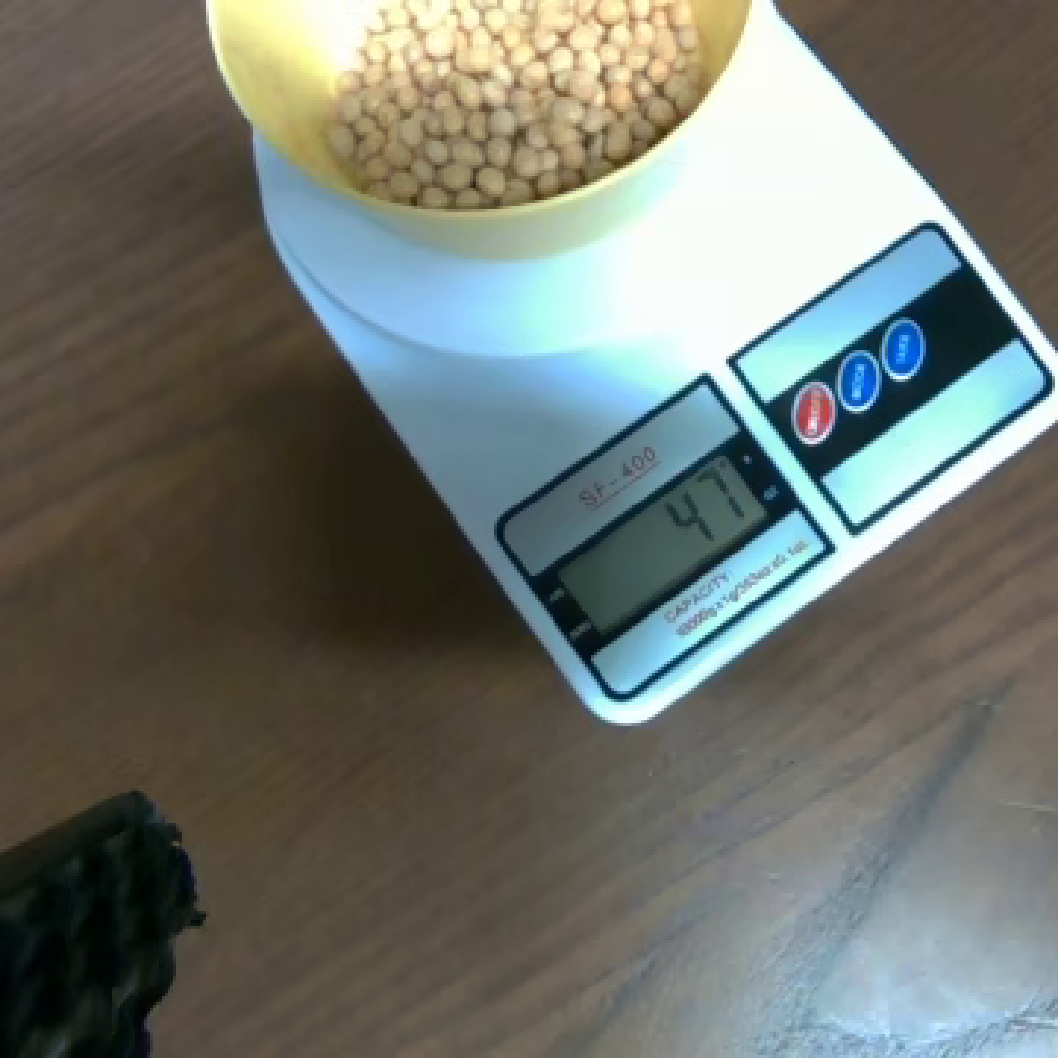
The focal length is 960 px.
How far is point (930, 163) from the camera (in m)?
0.28
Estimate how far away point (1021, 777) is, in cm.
24.2
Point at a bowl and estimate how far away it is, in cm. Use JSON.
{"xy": [286, 42], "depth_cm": 21.3}
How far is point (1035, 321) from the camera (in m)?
0.27
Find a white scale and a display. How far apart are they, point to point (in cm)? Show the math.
White scale: at (697, 398), depth ~ 24.3 cm
Display: at (703, 515), depth ~ 24.1 cm
Gap in the image plane ~ 3.0 cm
Depth gap = 24.3 - 24.1 = 0.2 cm
Total distance = sqrt(gap in the image plane**2 + depth gap**2) = sqrt(3.0**2 + 0.2**2) = 3.0 cm
